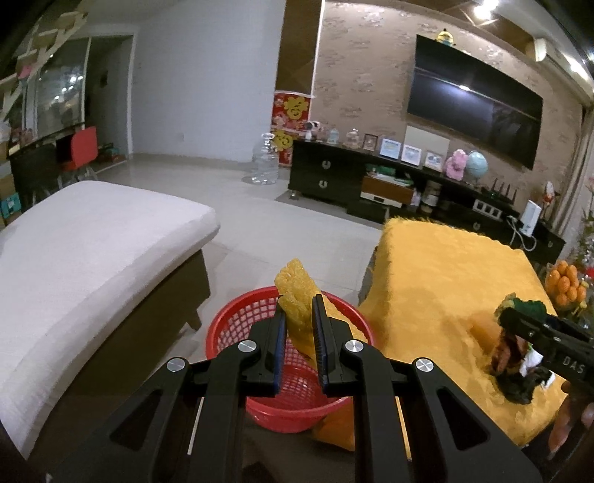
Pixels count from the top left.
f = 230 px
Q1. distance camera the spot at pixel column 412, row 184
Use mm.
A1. roughly 1403 mm

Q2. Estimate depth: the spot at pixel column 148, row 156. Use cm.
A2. roughly 254.4 cm

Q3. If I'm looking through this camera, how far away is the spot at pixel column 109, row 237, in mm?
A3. roughly 340 mm

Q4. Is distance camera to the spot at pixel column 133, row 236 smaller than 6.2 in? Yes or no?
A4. no

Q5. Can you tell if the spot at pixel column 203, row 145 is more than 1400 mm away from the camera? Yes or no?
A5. yes

